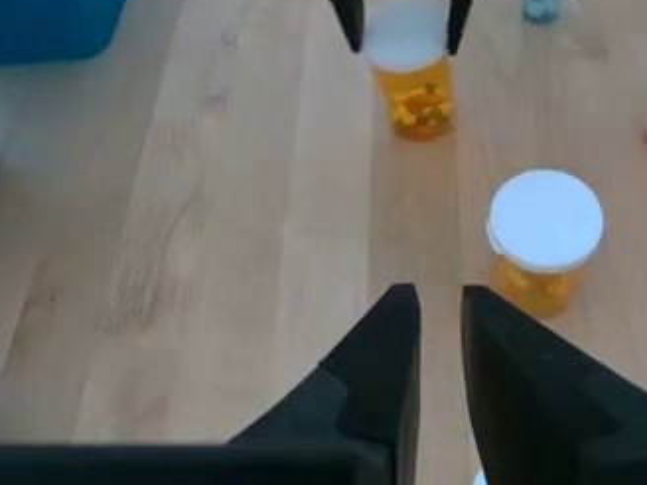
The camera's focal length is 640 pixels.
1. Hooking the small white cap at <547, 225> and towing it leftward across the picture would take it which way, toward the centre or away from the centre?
toward the centre
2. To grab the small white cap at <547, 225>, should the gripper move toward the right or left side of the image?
right
